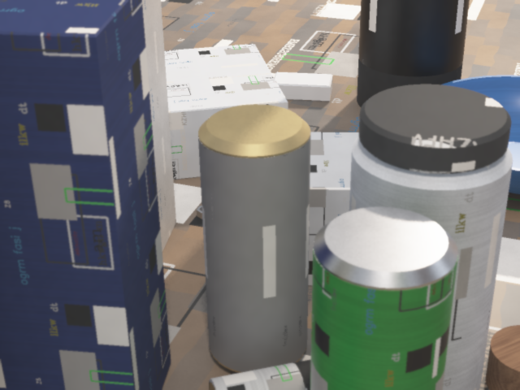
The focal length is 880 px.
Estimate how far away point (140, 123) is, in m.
0.380
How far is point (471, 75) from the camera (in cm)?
82.1
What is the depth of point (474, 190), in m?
0.364
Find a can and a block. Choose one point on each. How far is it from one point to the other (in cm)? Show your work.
Can: at (256, 234), depth ≈ 41.1 cm
Block: at (305, 86), depth ≈ 76.6 cm
Gap in the image plane ≈ 12.0 cm
Depth gap = 76.6 − 41.1 = 35.5 cm
Total distance = √(gap in the image plane² + depth gap²) = √(12.0² + 35.5²) = 37.5 cm
